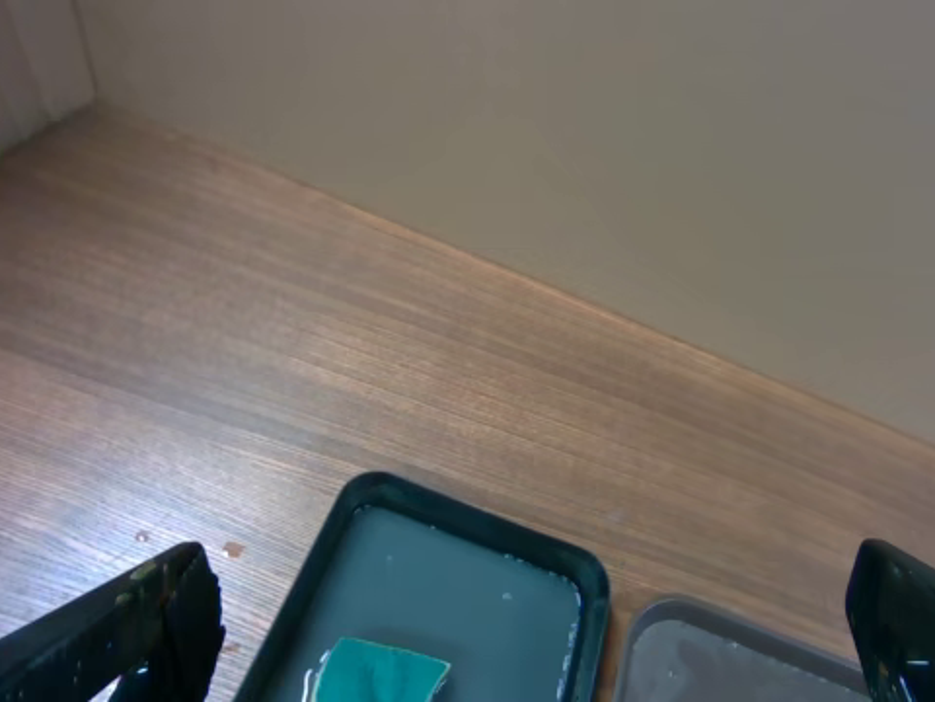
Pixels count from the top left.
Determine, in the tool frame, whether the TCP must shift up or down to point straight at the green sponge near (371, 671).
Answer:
Down.
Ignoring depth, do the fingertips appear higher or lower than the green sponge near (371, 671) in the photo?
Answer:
Higher.
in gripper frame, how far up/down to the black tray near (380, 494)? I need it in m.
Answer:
0.21 meters down.
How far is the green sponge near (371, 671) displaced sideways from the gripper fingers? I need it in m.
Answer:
0.09 meters to the left.
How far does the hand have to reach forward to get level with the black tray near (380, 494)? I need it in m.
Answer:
0.28 meters.
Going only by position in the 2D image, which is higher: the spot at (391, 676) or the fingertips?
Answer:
The fingertips.
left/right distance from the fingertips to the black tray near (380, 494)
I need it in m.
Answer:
0.11 meters to the left.
